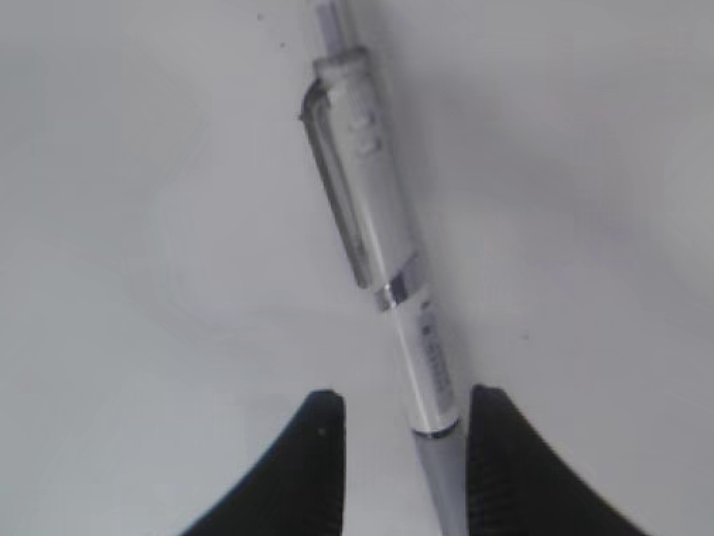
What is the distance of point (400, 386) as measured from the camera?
0.512ft

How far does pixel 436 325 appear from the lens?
0.483 ft

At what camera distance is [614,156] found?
0.14m

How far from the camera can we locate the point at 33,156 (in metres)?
0.15

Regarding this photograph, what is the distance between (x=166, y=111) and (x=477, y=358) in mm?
84

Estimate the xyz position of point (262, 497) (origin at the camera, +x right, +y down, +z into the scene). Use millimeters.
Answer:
(-11, 27, 85)

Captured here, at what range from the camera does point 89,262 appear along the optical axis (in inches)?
6.08

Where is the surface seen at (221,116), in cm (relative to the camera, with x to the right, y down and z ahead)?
(-2.7, -3.0, 14.0)

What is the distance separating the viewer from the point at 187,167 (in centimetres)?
14.5

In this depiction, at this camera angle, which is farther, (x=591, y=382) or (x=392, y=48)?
(x=591, y=382)

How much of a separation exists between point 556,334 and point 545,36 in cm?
6.3

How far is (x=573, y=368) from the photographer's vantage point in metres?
0.15

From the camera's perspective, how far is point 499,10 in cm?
12.8

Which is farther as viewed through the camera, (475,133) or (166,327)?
(166,327)

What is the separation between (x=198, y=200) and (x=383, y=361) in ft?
0.18

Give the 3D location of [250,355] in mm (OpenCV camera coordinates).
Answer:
(-24, 20, 160)

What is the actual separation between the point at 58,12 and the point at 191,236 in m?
0.05

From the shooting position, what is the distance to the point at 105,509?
0.18m

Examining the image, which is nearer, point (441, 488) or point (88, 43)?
point (88, 43)

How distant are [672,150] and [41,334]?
0.463ft

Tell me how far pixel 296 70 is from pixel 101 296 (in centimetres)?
6.7
